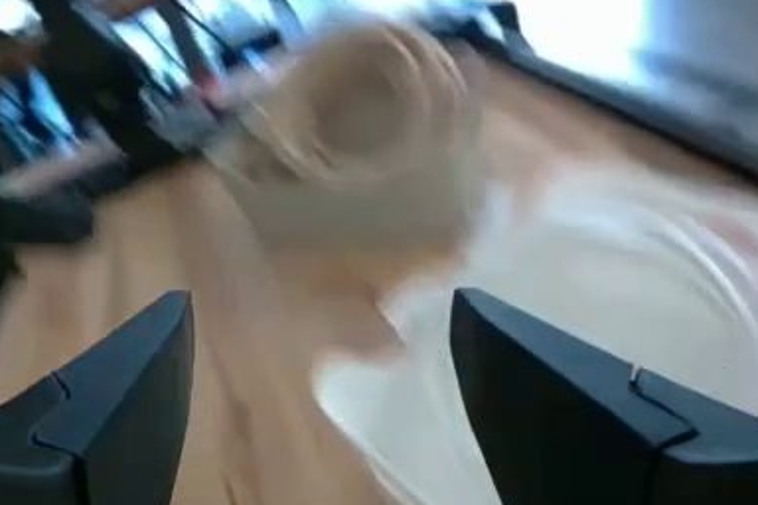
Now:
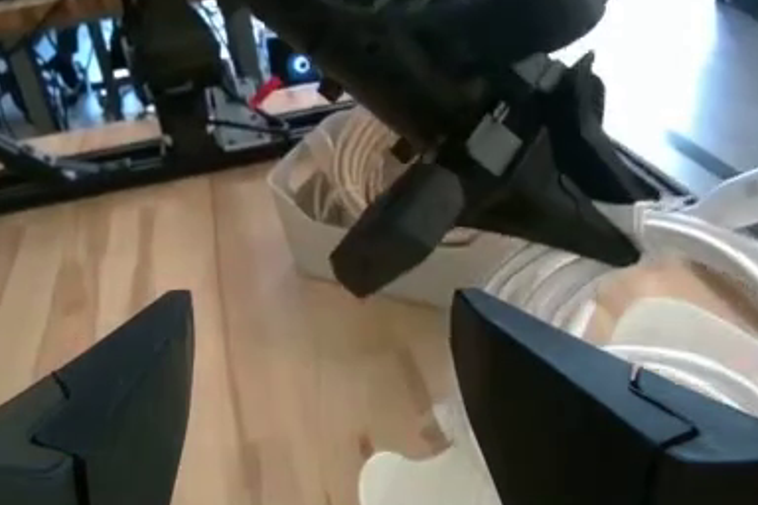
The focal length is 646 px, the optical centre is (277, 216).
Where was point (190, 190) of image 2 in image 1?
[149, 190]
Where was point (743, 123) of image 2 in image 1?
[693, 23]
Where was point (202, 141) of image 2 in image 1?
[155, 147]
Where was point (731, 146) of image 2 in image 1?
[686, 48]
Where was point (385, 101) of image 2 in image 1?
moved
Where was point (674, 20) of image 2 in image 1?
out of view
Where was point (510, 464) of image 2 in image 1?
on the gripper
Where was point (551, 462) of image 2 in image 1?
on the gripper
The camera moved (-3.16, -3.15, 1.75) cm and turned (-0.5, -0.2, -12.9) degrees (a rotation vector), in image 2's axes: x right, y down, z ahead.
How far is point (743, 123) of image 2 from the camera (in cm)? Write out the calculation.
Same point in image 1: (693, 23)
Lens distortion: small
Without the rotation = (693, 23) rotated by (0.5, 0.2, 12.9) degrees = (730, 115)
Parallax in x = 730 − 743 = -13 px
Pixels from centre = 730 − 277 = 453 px
Depth = (focal length × move right − pixels from centre × move ahead) ÷ parallax = (646 × (-3.16) − 453 × 1.75) ÷ (-13) = (-2041.36 − 792.75) ÷ (-13) = -2834.11 ÷ (-13) = 218.0 cm
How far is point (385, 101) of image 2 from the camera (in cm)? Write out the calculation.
Same point in image 1: it moved, so can't triangulate
Depth ≈ 24.8 cm
